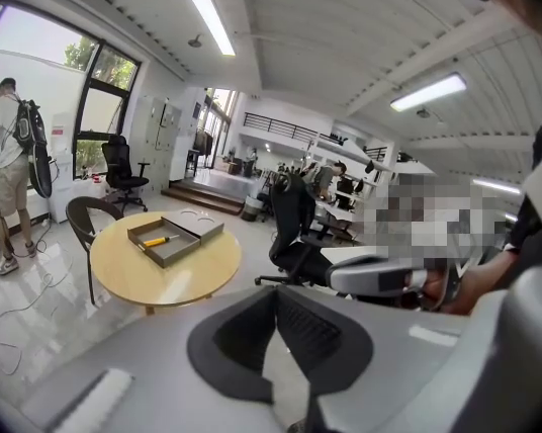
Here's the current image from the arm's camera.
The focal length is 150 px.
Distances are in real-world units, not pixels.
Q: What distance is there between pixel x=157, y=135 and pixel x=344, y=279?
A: approximately 3.39 m
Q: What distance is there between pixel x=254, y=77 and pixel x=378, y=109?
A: approximately 2.47 m
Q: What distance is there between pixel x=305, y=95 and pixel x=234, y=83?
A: approximately 1.59 m
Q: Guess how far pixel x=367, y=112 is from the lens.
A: approximately 2.48 m
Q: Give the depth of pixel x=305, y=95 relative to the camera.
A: approximately 2.76 m
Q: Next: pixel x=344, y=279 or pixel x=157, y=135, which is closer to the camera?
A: pixel x=344, y=279
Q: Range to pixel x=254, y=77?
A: approximately 2.28 m
